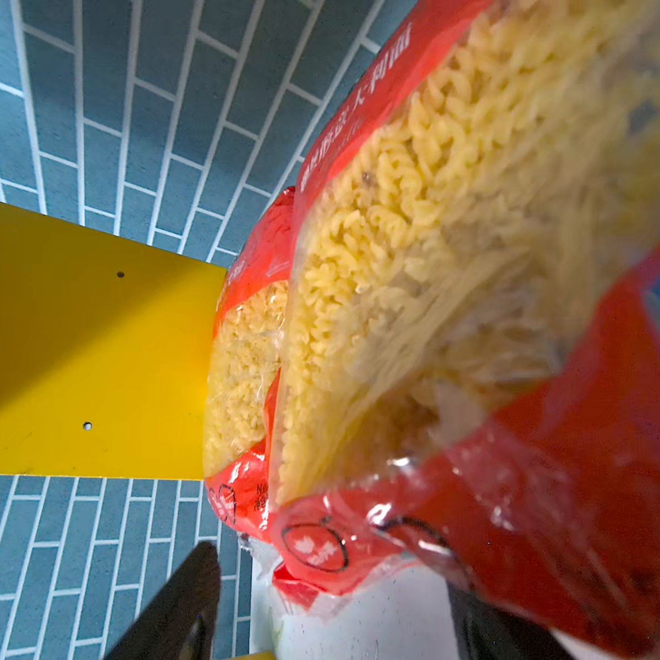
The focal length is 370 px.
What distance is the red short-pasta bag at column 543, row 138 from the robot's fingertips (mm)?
112
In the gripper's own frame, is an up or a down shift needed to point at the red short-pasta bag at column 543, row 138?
up
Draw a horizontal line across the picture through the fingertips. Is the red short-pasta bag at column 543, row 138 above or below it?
above
